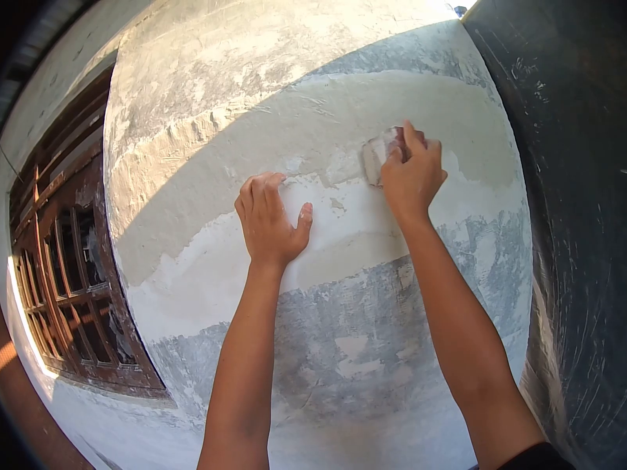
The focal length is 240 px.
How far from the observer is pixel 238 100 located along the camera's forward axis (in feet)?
1.176

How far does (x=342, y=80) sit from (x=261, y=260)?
0.328 m

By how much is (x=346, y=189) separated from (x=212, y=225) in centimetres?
22.8

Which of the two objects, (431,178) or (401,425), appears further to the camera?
(401,425)

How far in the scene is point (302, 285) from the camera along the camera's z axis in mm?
383

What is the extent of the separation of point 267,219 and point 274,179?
0.055 metres

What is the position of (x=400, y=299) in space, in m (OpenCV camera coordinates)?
(0.147, 0.112, 0.384)

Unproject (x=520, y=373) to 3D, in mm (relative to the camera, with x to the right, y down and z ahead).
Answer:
(555, 384, 388)

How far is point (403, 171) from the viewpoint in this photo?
0.893 feet

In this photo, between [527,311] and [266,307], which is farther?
[527,311]

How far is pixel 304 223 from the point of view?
1.065 feet

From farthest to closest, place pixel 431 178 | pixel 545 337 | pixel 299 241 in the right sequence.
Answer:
pixel 545 337 > pixel 299 241 > pixel 431 178

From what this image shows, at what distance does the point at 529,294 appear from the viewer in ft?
1.242

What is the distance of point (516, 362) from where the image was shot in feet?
1.255

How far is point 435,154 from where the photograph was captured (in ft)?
0.906

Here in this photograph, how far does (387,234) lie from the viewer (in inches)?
14.76

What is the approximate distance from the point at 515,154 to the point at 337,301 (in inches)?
19.04

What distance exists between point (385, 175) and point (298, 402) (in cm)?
44.0

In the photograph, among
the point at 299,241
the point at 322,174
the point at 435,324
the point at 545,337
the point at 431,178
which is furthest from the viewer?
the point at 545,337

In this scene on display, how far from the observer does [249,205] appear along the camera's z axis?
32.9 cm

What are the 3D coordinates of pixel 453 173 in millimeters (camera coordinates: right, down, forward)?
(248, -112, 369)

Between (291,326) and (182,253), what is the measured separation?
0.746ft

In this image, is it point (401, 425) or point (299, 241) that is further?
point (401, 425)
